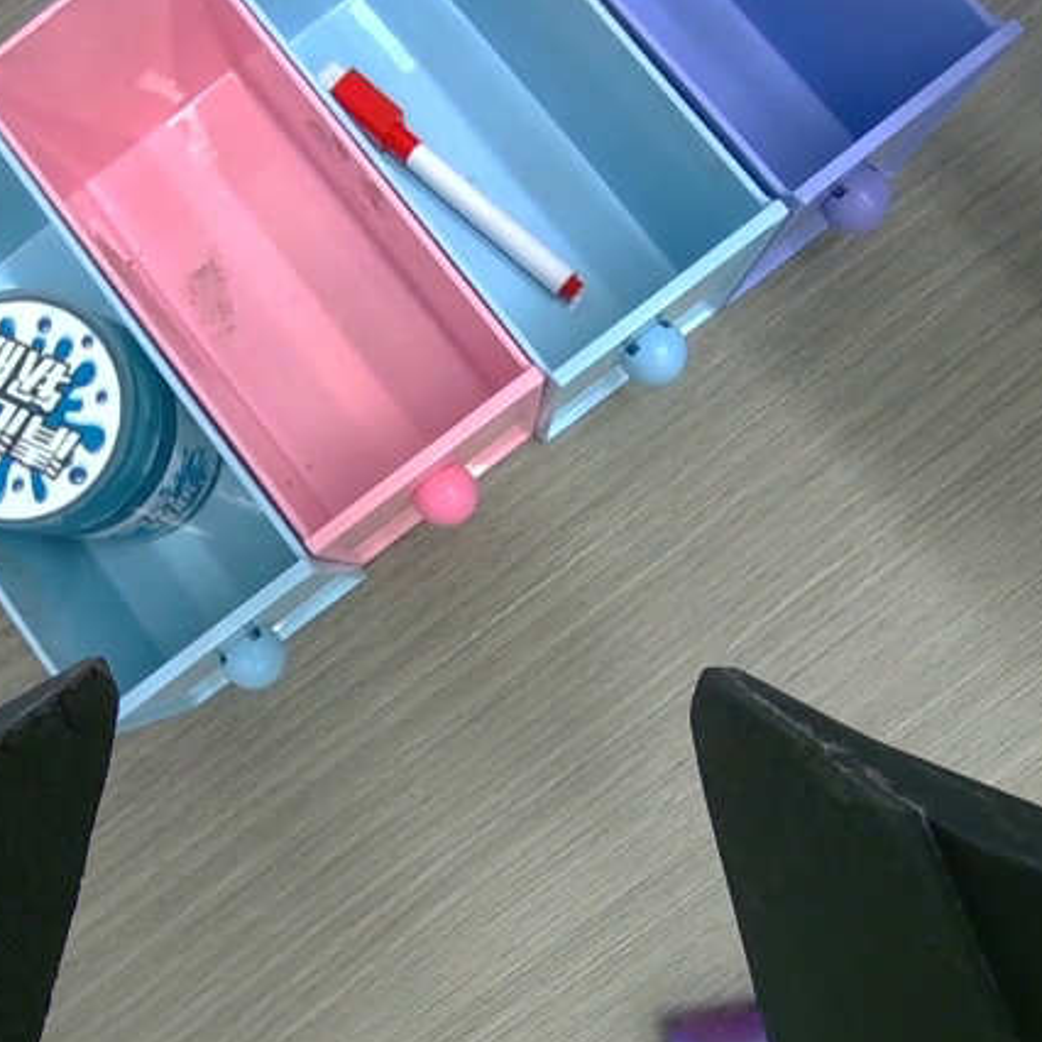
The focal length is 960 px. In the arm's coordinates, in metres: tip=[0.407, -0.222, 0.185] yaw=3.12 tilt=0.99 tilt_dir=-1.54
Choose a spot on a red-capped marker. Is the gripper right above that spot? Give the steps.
Red-capped marker: pixel (370, 108)
Spot straight below the gripper: (460, 680)
Offset right in the image: about -0.027 m
Offset up in the image: about 0.184 m
Image right, in the arm's axes = (cos(yaw), sin(yaw)) = (cos(3.12), sin(3.12)) = (-1.000, 0.022)
Image up, in the arm's axes = (-sin(yaw), cos(yaw)) = (-0.022, -1.000)
Move = offset right * image right + offset up * image up = -0.027 * (-1.000, 0.022) + 0.184 * (-0.022, -1.000) = (0.023, -0.185) m
New position = tip + move = (0.407, -0.222) + (0.023, -0.185) = (0.430, -0.407) m
Distance to move = sqrt(0.023^2 + (-0.185)^2) = 0.186 m
Lined up (within 0.02 m)? 0.186 >= 0.02, so no
